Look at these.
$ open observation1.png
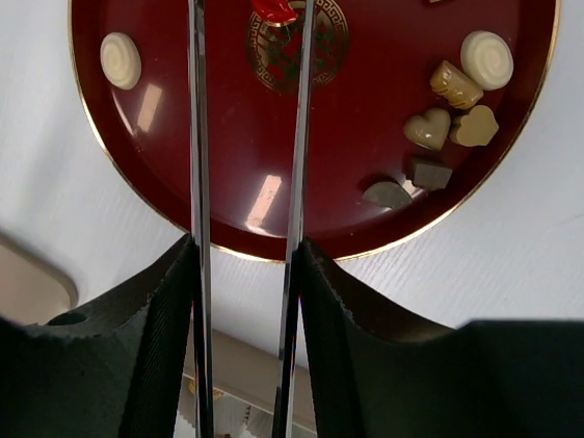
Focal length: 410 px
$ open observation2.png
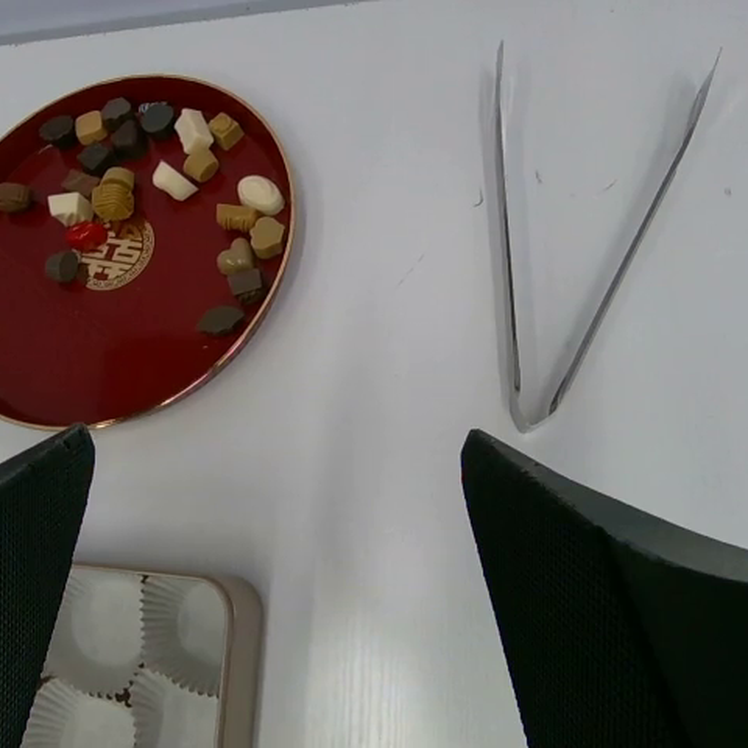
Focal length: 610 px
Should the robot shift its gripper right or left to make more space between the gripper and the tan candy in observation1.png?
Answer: left
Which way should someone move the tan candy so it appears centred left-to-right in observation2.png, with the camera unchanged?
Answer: right
